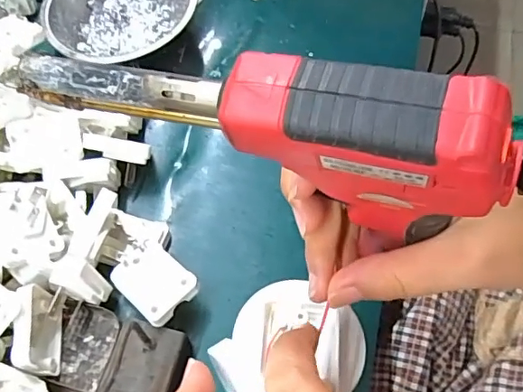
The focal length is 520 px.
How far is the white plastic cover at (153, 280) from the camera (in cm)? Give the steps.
Opposite edges: (120, 259), (173, 313)
Real size ≈ 4.7 cm
Size in the image = √((173 − 120)² + (313 − 259)²) = 76 px
Distance = focal length × real size / size in the image = 520 × 4.7 / 76 = 32.2 cm
